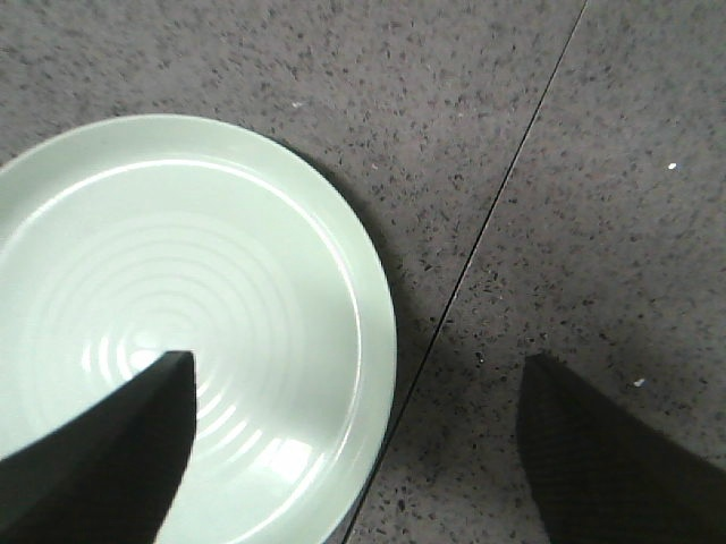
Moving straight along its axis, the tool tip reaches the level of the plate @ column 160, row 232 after 122 mm.
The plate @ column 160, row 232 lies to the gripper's left.
